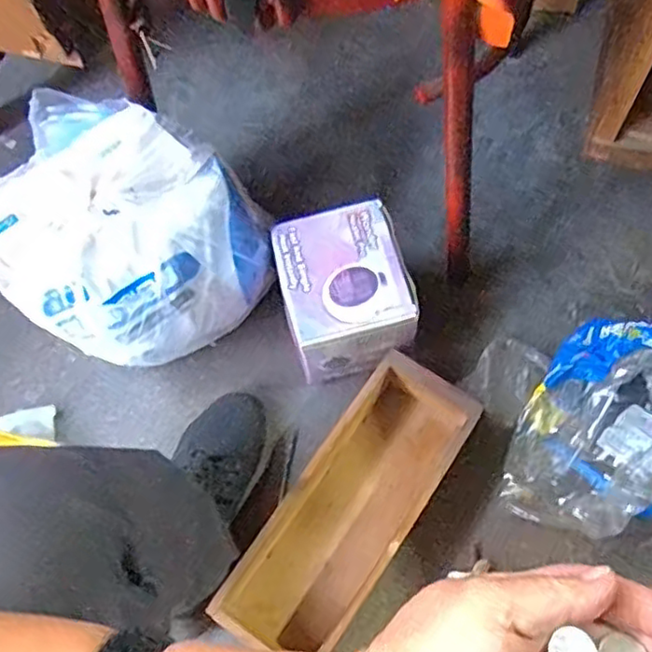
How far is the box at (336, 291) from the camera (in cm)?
70.3
